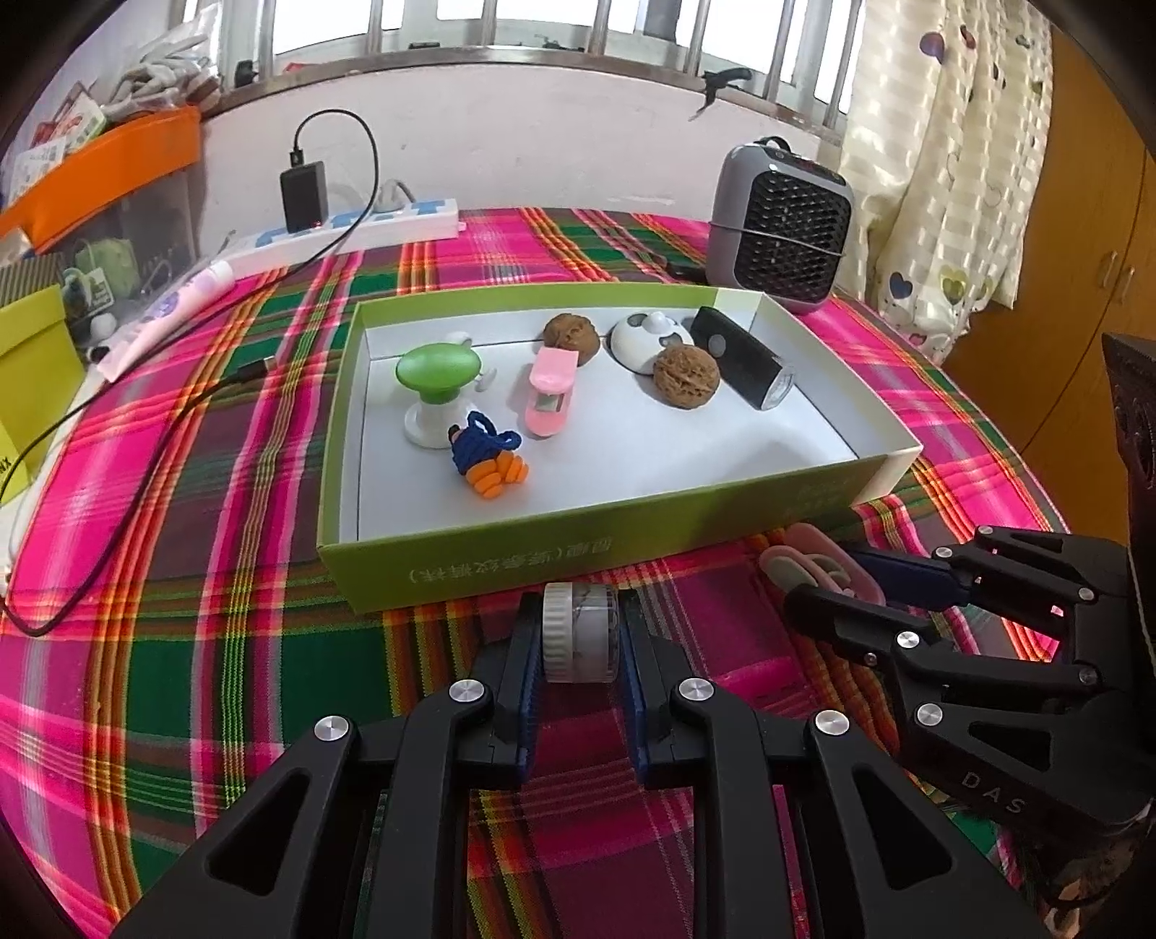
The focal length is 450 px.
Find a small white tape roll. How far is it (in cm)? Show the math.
Pixel: (578, 632)
Edges: (541, 633), (616, 633)
Size in the image = 616 - 541 = 75 px
Actual size ≈ 1.8 cm
Distance from the camera = focal length * actual size / size in the image = 450 * 1.8 / 75 = 10.8 cm
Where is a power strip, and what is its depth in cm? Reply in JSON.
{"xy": [410, 225], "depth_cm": 32.7}
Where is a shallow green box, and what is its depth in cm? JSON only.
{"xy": [578, 563], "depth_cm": 13.3}
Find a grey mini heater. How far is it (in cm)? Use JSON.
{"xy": [783, 224], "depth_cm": 25.7}
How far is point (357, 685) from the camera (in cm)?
10.9
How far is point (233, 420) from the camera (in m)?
0.171
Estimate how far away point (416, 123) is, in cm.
36.6
